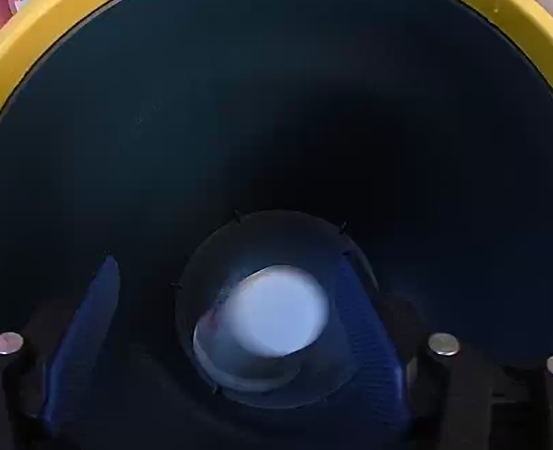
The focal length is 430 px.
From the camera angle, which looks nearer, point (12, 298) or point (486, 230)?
point (12, 298)

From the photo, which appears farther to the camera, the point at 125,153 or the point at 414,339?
the point at 125,153

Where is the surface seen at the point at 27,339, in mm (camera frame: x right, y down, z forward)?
(-49, 25, 73)

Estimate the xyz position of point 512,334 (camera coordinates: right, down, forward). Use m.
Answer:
(0.093, 0.046, 0.145)

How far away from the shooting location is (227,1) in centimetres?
15.8

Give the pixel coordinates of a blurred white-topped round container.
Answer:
(273, 317)

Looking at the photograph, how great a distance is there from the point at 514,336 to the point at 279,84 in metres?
0.152

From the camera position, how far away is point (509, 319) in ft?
0.493

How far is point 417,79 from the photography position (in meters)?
0.173

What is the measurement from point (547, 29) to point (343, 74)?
0.096 meters

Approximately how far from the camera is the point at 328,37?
0.174 m

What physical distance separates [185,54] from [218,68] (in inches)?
0.71

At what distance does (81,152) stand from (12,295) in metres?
0.066

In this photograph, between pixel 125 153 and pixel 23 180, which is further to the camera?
pixel 125 153

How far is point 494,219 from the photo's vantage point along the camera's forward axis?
0.167 m

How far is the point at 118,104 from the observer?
0.544ft

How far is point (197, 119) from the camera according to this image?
0.196m

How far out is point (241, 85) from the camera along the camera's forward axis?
0.628 ft
